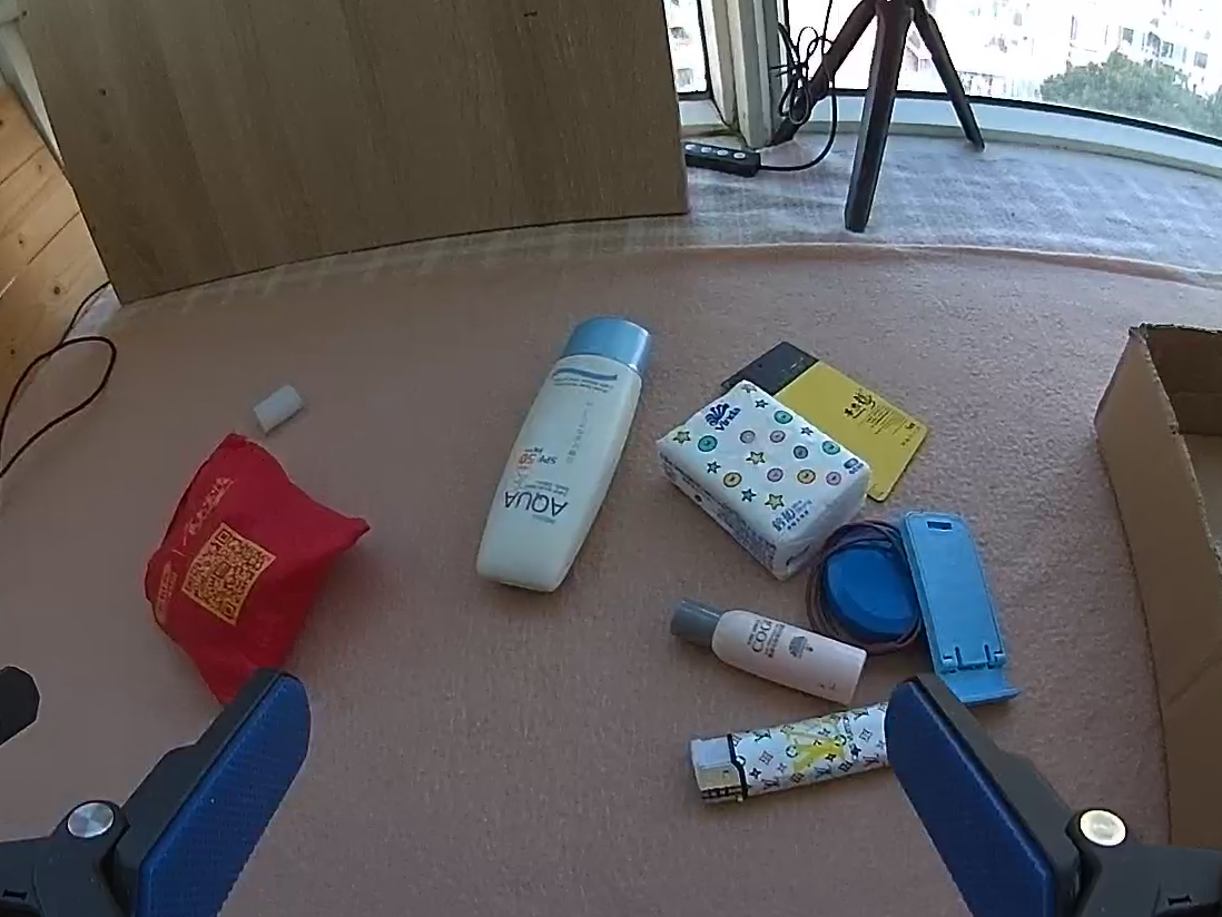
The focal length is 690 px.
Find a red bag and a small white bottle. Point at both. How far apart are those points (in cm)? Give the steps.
Red bag: at (247, 551), depth ≈ 26.2 cm
Small white bottle: at (575, 431), depth ≈ 29.4 cm
Difference across the image ≈ 14.7 cm
Depth difference = 29.4 − 26.2 = 3.2 cm
Total distance = √(difference across the image² + depth difference²) = √(14.7² + 3.2²) = 15.0 cm
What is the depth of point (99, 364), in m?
0.49
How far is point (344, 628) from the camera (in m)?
0.28
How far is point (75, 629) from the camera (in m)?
0.31
